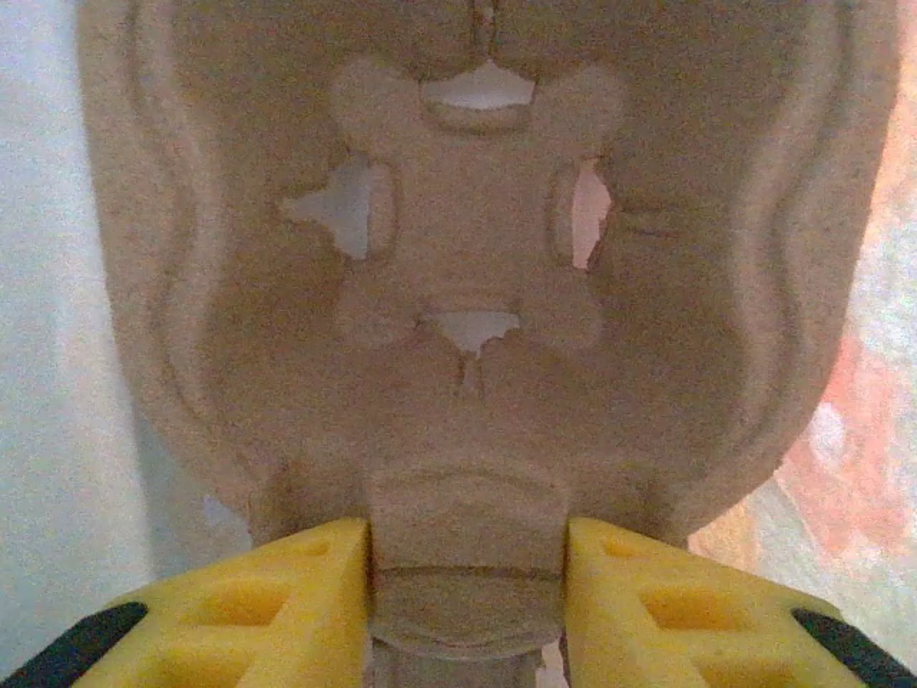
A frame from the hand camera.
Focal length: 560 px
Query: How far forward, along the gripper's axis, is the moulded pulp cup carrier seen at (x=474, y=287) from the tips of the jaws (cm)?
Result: ~5.3 centimetres.
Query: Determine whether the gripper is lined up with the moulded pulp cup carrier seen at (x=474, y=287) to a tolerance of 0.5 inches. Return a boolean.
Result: False
